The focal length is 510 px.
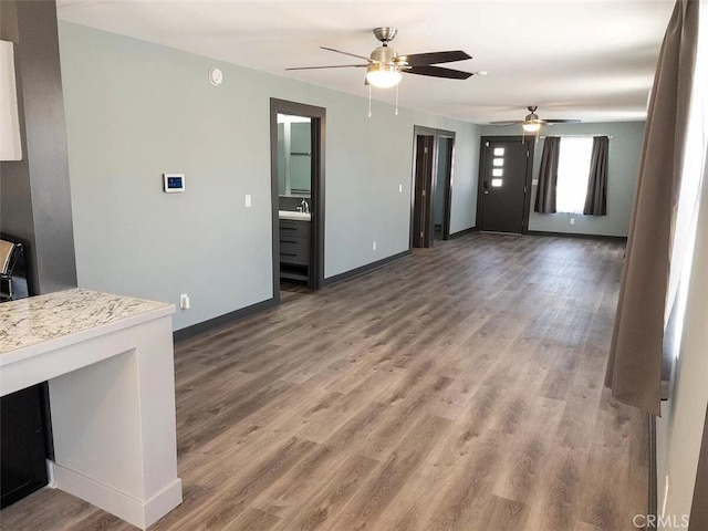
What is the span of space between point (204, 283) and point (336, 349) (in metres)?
1.31

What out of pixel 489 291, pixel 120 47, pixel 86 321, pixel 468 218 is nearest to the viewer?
pixel 86 321

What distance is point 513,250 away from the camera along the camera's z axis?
9289 millimetres

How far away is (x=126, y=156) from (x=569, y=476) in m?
3.45

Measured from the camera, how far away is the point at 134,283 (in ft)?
12.6

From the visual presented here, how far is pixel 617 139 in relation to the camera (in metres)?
10.1

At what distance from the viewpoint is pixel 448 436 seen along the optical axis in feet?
9.57

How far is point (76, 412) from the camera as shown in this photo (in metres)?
2.25

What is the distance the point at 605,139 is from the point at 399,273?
5904 millimetres

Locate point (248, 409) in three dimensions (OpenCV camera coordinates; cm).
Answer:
(-66, 90, 317)

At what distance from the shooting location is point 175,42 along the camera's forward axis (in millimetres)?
3781

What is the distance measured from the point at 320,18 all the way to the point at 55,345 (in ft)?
7.83

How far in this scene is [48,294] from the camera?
2266mm

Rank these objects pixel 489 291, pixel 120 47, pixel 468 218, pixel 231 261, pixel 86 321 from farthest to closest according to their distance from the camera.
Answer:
1. pixel 468 218
2. pixel 489 291
3. pixel 231 261
4. pixel 120 47
5. pixel 86 321

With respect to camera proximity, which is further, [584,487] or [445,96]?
[445,96]

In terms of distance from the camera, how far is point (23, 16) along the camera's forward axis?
83.1 inches

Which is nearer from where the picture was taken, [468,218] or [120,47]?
[120,47]

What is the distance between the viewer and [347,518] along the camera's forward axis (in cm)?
221

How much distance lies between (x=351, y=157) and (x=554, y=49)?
3.11 meters

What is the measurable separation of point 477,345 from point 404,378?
38.9 inches

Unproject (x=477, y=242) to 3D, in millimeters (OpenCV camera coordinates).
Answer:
(2438, -448, 10086)

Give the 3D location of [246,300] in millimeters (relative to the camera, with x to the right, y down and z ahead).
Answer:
(-1061, 343, 5020)

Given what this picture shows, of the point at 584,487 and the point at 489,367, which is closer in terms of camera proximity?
the point at 584,487
